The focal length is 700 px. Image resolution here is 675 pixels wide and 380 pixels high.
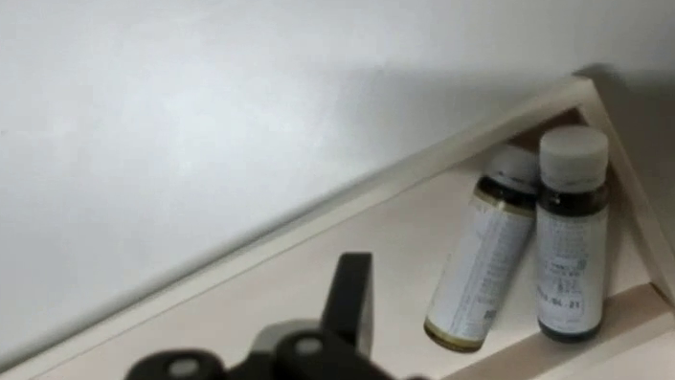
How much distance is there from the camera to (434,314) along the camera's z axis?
25.7cm

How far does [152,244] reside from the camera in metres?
0.280

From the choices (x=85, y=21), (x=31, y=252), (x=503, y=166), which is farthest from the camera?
(x=31, y=252)

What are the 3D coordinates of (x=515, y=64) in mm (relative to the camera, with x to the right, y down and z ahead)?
(64, -45, 248)

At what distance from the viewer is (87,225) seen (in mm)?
281

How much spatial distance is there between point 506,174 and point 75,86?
157 millimetres

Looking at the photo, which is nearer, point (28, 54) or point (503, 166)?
point (503, 166)

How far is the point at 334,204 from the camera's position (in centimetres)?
26.3

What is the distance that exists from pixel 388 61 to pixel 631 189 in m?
0.096

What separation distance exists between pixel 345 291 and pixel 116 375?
186 mm

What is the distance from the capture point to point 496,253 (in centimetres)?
24.4

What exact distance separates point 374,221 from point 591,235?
81 millimetres

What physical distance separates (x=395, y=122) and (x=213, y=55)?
69 mm

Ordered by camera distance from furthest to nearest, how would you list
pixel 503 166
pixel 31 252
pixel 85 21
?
pixel 31 252
pixel 85 21
pixel 503 166

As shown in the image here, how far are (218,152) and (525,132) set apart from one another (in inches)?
4.42

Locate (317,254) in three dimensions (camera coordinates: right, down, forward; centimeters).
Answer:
(-0.7, 2.5, 27.2)

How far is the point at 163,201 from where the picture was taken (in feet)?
0.903

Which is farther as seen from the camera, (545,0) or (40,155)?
(40,155)

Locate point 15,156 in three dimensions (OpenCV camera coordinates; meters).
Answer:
(-0.116, -0.012, 0.277)

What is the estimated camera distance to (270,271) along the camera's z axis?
0.905 ft

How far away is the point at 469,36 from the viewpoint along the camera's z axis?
0.812ft

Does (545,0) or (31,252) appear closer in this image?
(545,0)

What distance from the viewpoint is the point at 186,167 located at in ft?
0.888
